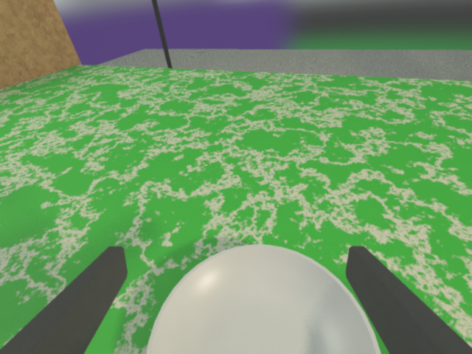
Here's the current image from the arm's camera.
(1) Please give the three-axis offset from the jaws to the bowl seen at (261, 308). Report lengths in centimetres.
Solution: right 2.1 cm / down 9.9 cm / forward 6.9 cm
(2) If the hand keeps moving straight where it points, how far until the fingertips are level with point (391, 206)? Report lengths in centimetres.
Solution: 17.2 cm
(3) How much more must the gripper move forward for its fingers to be level with point (405, 250)? Report lengths in centimetres.
Solution: 11.5 cm
